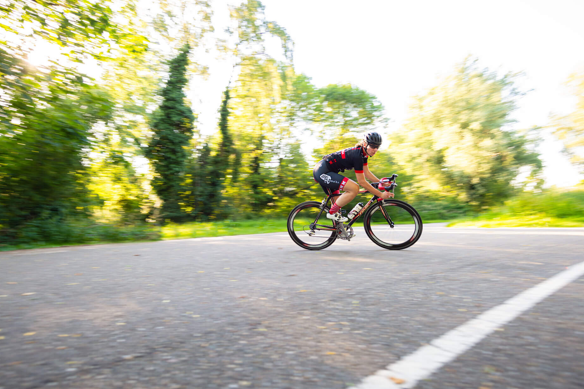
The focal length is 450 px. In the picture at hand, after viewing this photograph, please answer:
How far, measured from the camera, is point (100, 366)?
222cm

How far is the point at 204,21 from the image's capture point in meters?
23.1

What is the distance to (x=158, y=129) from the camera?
19000mm

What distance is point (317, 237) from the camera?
7.60 meters

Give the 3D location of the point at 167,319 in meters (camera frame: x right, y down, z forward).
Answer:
(-0.86, 0.86, 3.09)

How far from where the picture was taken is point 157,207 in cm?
1945

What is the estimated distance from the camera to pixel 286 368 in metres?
2.24

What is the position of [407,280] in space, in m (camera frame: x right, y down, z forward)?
(1.17, 0.86, 4.60)

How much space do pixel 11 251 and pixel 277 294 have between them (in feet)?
19.2

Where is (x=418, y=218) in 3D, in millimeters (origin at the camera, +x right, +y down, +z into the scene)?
(2073, 390, 7441)

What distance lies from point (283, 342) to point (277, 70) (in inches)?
941

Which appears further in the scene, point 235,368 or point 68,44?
point 68,44

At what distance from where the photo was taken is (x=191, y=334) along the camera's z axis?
2761mm

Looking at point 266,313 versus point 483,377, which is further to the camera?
point 266,313

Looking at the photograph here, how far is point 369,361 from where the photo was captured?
92.2 inches

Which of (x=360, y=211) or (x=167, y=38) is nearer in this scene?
(x=360, y=211)

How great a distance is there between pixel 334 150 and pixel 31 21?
22112 mm

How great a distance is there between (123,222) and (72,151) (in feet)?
17.4

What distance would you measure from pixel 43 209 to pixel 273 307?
8241 mm

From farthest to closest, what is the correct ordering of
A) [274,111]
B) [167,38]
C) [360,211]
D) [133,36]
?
[274,111]
[167,38]
[133,36]
[360,211]

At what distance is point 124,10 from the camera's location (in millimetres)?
12534

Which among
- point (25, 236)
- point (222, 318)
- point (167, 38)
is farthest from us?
point (167, 38)

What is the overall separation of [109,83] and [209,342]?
16759mm
